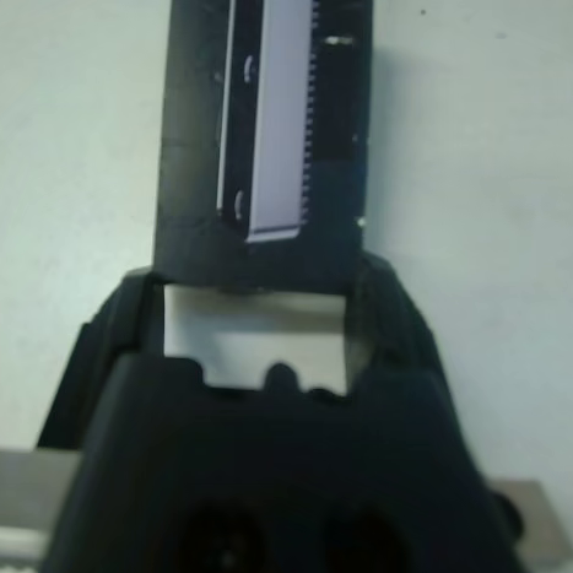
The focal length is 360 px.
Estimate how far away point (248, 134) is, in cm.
9.7
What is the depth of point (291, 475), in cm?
4.5
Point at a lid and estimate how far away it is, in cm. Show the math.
Pixel: (263, 135)
Endpoints: (163, 136), (366, 148)
Size in the image = sqrt((366 - 163)**2 + (148 - 136)**2) = 203 px
True size ~ 5.5 cm
Distance = focal length * true size / size in the image = 360 * 5.5 / 203 = 9.8 cm
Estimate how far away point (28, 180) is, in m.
0.143
